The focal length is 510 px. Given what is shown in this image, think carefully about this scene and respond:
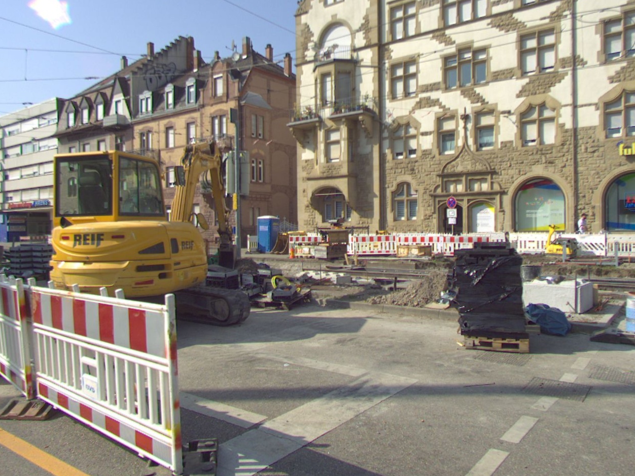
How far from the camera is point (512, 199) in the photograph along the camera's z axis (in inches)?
1065

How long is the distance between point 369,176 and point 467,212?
6.57 m

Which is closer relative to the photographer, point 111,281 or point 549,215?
point 111,281

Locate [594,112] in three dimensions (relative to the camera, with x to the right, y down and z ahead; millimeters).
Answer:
(13437, -5959, 24629)

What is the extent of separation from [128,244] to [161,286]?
0.67 metres

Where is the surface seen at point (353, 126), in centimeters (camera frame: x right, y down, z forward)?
(230, -699, 3245)

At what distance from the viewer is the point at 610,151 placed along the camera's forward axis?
24.2 metres

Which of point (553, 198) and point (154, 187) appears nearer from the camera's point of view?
point (154, 187)

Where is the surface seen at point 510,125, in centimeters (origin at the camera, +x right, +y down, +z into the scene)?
(1030, -583, 2695)

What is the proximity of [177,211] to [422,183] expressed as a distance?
915 inches

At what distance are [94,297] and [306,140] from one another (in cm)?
2948

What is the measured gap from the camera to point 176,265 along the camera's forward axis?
6894 millimetres

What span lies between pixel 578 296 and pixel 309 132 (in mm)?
28633

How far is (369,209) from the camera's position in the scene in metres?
31.9

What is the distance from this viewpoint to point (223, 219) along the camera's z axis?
37.6 feet

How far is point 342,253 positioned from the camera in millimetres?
20610

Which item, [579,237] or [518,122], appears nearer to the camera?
[579,237]

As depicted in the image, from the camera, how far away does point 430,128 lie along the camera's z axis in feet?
97.5

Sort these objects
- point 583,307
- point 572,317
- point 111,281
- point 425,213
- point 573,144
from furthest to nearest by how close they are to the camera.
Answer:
1. point 425,213
2. point 573,144
3. point 583,307
4. point 572,317
5. point 111,281

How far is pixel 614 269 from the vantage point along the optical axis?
14972 millimetres

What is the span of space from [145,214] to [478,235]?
24236 millimetres

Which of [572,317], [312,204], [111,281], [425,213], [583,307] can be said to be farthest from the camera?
[312,204]

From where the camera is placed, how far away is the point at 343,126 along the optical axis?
31.7 metres
